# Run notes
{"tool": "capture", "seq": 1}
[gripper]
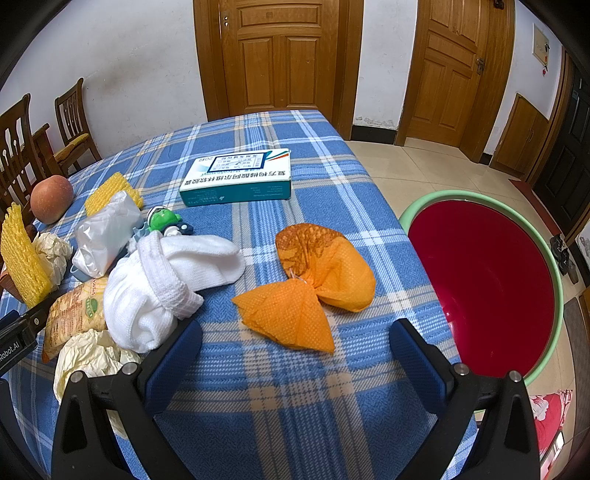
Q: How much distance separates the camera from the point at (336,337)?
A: 4.6 inches
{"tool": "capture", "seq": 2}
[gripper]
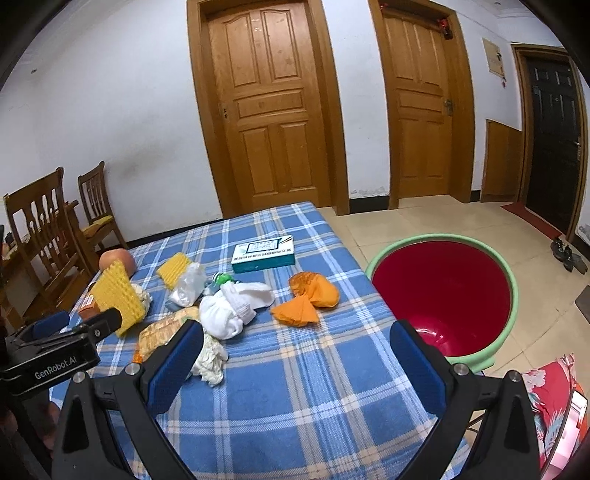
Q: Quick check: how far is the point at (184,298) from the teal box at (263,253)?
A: 5.2 inches
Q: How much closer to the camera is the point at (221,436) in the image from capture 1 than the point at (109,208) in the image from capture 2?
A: 49.1 inches
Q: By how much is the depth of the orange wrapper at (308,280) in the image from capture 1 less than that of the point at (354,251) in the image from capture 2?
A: 46.9 inches
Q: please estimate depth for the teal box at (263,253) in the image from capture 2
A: 13.1 inches
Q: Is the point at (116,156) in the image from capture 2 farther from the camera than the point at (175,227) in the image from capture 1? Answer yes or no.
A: Yes
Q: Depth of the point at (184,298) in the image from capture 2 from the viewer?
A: 9.9 inches
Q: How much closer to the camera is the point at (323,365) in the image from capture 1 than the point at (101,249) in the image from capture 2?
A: 54.1 inches
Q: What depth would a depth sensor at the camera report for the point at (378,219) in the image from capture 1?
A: 6.5 inches
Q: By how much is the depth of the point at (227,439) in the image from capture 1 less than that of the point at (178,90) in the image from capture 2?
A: 38.9 inches
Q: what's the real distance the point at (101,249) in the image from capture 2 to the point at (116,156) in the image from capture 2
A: 33.1 inches
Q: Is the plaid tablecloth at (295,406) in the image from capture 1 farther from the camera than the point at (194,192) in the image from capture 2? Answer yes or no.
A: No
